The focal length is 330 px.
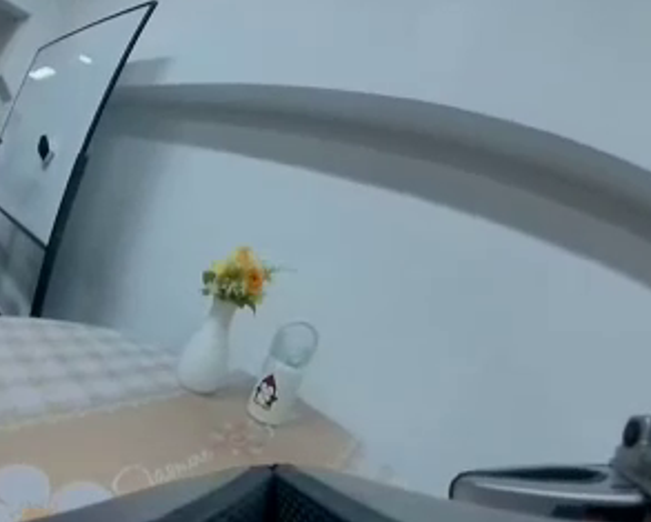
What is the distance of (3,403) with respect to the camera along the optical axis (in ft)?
0.969

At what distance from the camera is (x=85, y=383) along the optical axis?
447mm

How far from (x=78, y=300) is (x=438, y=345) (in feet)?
4.667

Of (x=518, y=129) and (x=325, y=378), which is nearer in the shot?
(x=518, y=129)

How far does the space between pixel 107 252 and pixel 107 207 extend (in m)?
0.208

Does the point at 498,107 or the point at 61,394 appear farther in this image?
the point at 498,107

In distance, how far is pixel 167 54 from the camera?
104.9 cm

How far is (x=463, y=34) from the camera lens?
682 mm

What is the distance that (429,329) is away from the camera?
73.9 cm

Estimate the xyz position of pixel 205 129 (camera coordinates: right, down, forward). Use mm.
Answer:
(-407, -470, 1097)

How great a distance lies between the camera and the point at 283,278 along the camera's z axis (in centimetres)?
88.8

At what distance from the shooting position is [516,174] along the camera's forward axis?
733mm

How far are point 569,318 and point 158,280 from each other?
1.158 metres

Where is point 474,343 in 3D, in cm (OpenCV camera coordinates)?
(32.4, 17.1, 70.0)

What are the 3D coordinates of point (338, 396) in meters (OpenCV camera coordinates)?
(0.038, 0.324, 0.772)

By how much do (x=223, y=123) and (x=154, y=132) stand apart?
36.6cm

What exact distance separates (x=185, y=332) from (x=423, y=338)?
699mm

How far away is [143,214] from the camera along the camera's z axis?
1142mm

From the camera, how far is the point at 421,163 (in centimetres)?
81.7

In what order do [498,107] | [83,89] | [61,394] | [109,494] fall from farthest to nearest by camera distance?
[83,89]
[498,107]
[61,394]
[109,494]

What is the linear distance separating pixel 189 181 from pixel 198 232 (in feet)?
0.666

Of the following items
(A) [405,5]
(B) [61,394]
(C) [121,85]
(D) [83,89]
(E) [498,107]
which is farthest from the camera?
(C) [121,85]

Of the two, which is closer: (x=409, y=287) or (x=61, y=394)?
(x=61, y=394)
